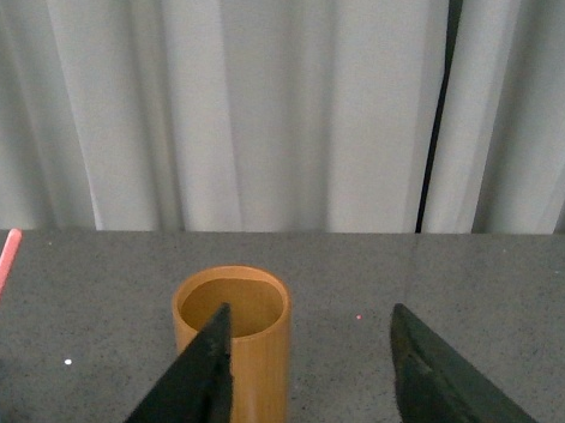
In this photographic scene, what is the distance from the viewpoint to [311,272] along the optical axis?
0.566m

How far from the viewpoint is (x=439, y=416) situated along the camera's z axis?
79 mm

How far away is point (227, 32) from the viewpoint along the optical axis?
0.495m

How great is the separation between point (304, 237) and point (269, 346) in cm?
33.8

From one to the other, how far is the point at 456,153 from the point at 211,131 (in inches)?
11.76

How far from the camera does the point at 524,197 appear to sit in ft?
2.063

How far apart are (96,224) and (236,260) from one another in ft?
0.691

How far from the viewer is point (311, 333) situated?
47.8 cm

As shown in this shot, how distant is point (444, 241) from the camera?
0.631m

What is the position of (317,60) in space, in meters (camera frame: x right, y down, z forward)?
(0.040, -0.176, 0.558)

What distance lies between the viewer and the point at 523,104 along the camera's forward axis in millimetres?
586

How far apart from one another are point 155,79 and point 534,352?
0.508 m

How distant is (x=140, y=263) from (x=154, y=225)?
0.298 feet

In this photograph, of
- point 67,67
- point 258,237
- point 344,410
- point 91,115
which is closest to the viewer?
point 344,410

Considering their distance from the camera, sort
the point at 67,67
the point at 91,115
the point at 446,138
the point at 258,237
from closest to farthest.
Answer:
the point at 67,67 → the point at 91,115 → the point at 446,138 → the point at 258,237

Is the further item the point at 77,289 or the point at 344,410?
the point at 77,289

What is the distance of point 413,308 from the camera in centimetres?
51.4

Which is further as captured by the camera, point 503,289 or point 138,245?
point 138,245

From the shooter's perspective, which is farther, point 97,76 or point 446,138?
point 446,138

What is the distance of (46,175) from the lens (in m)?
0.656

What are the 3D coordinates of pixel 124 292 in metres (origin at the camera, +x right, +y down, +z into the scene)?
(-0.178, 0.092, 0.530)

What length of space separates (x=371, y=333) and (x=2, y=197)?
1.646 feet

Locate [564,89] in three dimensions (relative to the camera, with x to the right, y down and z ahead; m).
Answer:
(0.319, -0.139, 0.549)
